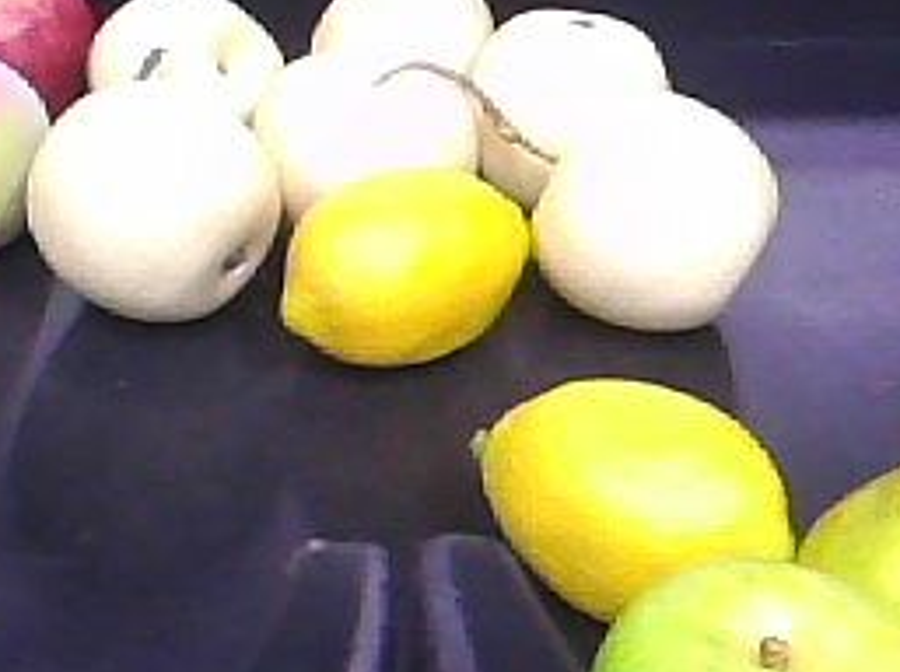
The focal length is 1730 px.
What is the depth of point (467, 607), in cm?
10.5
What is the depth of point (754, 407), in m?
0.571
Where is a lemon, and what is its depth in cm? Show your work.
Pixel: (621, 484)
Endpoints: (502, 529), (757, 441)
Size in pixels = √((757 − 502)² + (529 − 441)²) = 270 px
Actual size ≈ 7.3 cm
Depth = focal length × actual size ÷ size in pixels = 1730 × 7.3 ÷ 270 = 46.8 cm
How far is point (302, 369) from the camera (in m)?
0.589
